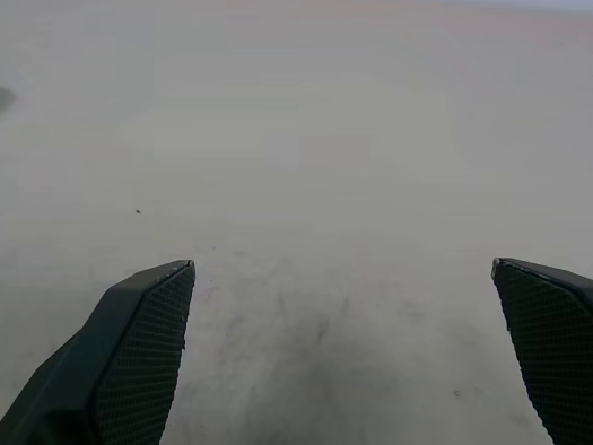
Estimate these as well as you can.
camera range gap the surface at (299,295) over the surface at (582,359) - 0.084 m
distance camera to the surface at (227,321) - 0.148 m
the surface at (280,260) depth - 0.169 m
lens-to-surface at (417,374) distance - 0.134 m
the surface at (417,374) → the surface at (227,289) length - 0.069 m
